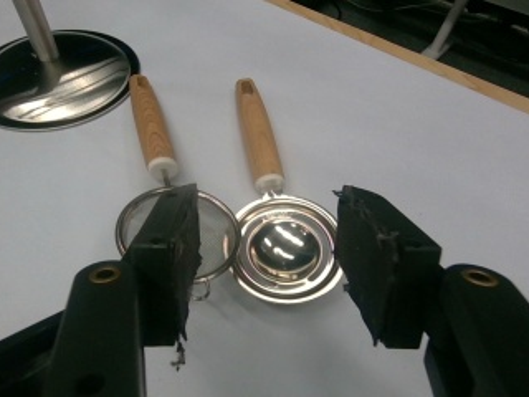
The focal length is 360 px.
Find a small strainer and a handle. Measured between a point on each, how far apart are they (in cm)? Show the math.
Small strainer: pixel (219, 230), depth ~ 22.3 cm
Handle: pixel (255, 128), depth ~ 26.6 cm
Gap in the image plane ~ 7.6 cm
Depth gap = 26.6 - 22.3 = 4.3 cm
Straight-line distance = sqrt(gap in the image plane**2 + depth gap**2) = sqrt(7.6**2 + 4.3**2) = 8.7 cm
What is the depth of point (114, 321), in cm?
5.7
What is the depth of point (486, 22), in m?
1.660
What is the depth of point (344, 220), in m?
0.095
